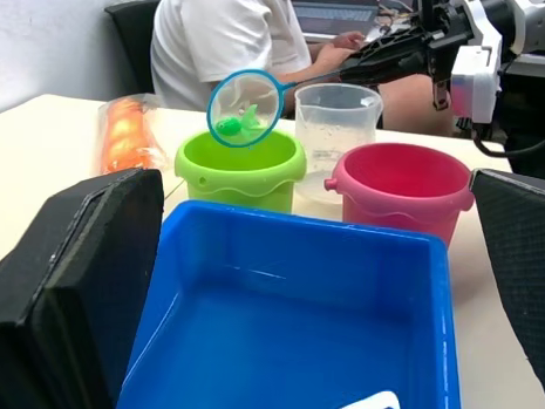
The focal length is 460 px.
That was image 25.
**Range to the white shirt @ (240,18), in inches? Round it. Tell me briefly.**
Close to 33 in.

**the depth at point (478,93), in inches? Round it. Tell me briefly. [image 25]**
Point (478,93) sits about 12 in away.

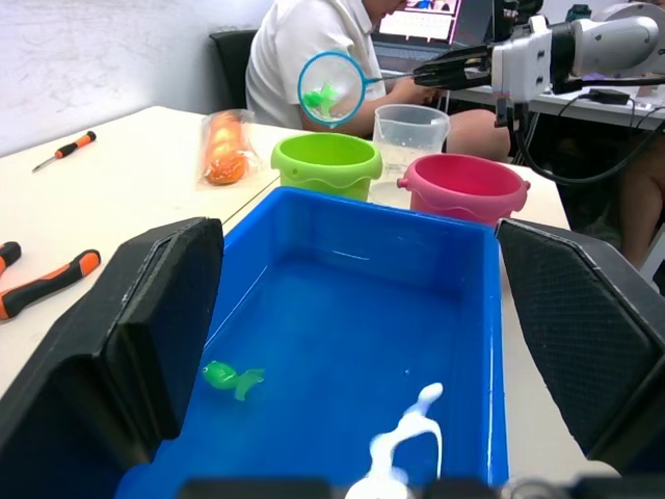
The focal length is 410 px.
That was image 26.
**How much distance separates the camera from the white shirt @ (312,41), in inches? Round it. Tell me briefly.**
Looks like 34 in.

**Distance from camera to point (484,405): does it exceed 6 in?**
yes

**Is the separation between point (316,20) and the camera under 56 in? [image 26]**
yes

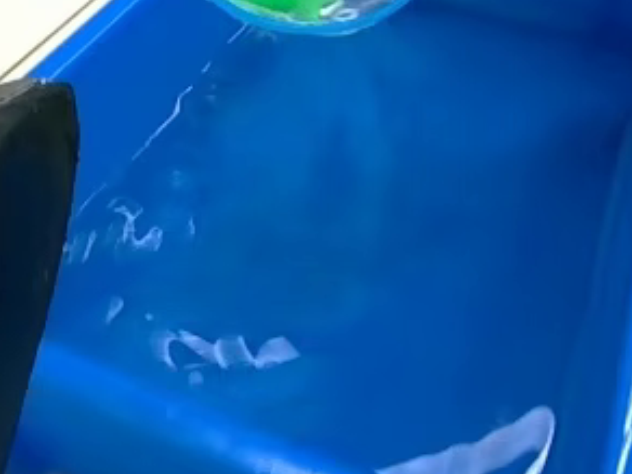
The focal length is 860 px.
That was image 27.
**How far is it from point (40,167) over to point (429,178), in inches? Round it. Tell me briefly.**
My estimate is 9 in.

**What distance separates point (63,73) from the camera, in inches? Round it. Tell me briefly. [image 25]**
About 33 in.

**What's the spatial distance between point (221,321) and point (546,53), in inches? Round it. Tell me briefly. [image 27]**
My estimate is 7 in.

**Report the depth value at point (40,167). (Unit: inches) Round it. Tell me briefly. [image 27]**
Approximately 3 in.

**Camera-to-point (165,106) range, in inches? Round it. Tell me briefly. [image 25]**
It's 38 in away.

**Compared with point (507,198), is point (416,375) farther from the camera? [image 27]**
no

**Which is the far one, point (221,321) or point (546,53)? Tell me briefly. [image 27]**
Point (546,53) is more distant.

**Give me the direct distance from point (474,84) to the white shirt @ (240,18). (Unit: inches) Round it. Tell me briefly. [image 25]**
Somewhere around 25 in.

